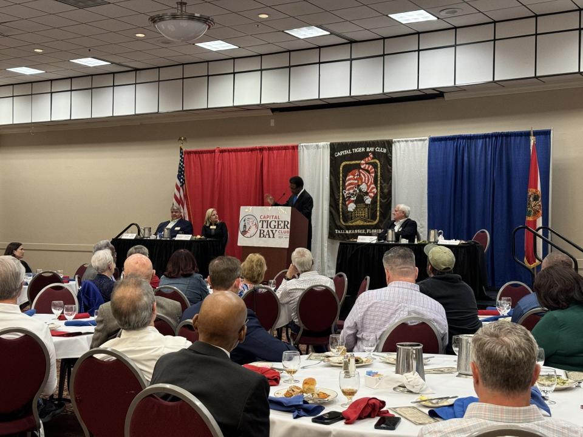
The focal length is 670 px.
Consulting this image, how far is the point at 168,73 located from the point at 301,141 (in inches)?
117

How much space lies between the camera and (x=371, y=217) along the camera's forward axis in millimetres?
11273

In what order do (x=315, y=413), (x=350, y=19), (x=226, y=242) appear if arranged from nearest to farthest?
(x=315, y=413) → (x=350, y=19) → (x=226, y=242)

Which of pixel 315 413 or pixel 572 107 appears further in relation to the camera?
pixel 572 107

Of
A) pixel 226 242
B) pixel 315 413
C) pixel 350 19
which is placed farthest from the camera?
pixel 226 242

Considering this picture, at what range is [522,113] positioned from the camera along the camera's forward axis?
33.4 ft

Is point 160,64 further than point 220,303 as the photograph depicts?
Yes

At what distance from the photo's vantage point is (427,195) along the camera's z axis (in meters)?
10.8

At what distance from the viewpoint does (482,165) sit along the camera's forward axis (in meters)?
10.3

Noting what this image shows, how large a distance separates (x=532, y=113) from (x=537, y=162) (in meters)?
0.85

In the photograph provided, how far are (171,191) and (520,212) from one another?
7205mm

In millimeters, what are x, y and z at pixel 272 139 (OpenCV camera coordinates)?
(-365, -1511, 12703)

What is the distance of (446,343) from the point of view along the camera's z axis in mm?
3984

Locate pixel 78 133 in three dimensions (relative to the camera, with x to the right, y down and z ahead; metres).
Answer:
(-4.93, -1.96, 15.41)

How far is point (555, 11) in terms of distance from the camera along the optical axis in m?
9.07

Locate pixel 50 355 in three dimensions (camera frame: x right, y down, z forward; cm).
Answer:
(-123, 70, 338)

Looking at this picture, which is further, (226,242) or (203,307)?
(226,242)

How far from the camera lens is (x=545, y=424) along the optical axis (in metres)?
1.69

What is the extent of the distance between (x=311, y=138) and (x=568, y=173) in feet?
14.7

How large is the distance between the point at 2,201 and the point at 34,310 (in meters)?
12.7

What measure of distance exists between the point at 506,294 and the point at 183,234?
22.1ft

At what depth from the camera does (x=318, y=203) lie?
11.9m

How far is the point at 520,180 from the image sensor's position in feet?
32.8
